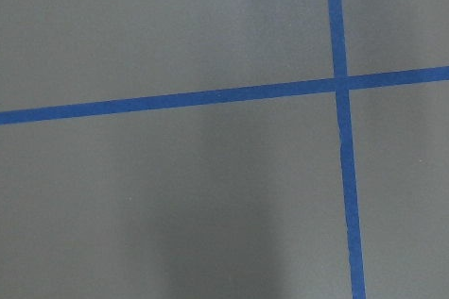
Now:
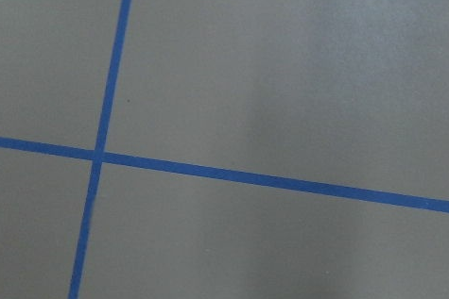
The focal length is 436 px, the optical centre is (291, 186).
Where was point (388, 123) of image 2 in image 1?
[158, 14]
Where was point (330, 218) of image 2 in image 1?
[120, 139]
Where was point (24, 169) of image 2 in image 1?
out of view
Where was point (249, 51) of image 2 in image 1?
out of view
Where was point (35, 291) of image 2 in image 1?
out of view
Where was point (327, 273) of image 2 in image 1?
[132, 200]
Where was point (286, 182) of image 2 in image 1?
[63, 110]
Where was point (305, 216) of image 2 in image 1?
[93, 143]
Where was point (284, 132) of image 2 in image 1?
[47, 53]
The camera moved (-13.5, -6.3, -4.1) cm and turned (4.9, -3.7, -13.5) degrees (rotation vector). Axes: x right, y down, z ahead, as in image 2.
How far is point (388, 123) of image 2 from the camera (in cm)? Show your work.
Match in image 1: (158, 14)
Lens distortion: small
Corrected for the turn = (158, 14) rotated by (-4.9, 3.7, 13.5) degrees = (229, 36)
Parallax in x = 229 - 388 = -159 px
Pixels from centre = 229 - 291 = -62 px
Depth = (focal length * move right - pixels from centre * move ahead) / parallax = (436 * (-13.5) - (-62) * (-4.1)) / (-159) = (-5886 - 254.2) / (-159) = -6140.2 / (-159) = 38.6 cm
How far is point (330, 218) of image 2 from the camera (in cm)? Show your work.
Match in image 1: (120, 139)
Lens distortion: small
Corrected for the turn = (120, 139) rotated by (-4.9, 3.7, 13.5) degrees = (164, 143)
Parallax in x = 164 - 330 = -166 px
Pixels from centre = 164 - 291 = -127 px
Depth = (focal length * move right - pixels from centre * move ahead) / parallax = (436 * (-13.5) - (-127) * (-4.1)) / (-166) = (-5886 - 520.7) / (-166) = -6406.7 / (-166) = 38.6 cm
